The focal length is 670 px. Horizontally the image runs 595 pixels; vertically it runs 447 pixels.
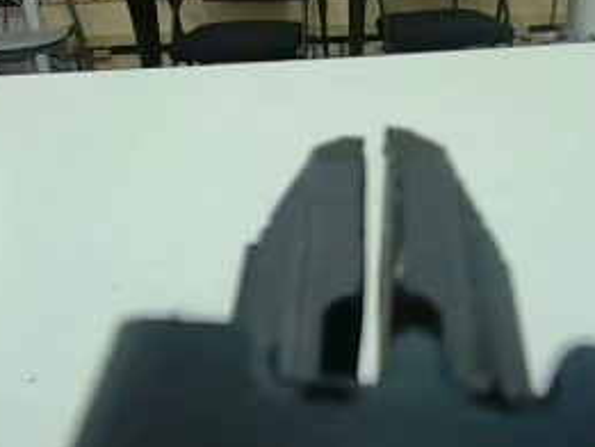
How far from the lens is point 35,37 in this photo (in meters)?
2.631

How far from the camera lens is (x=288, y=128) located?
1.654 ft

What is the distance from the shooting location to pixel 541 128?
459 millimetres

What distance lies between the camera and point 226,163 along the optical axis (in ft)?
1.473

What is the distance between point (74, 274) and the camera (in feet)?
1.082

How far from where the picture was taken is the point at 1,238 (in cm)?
37.2

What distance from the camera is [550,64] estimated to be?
61.6 centimetres

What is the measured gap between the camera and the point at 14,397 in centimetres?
25.0

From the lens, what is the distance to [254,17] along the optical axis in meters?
2.755
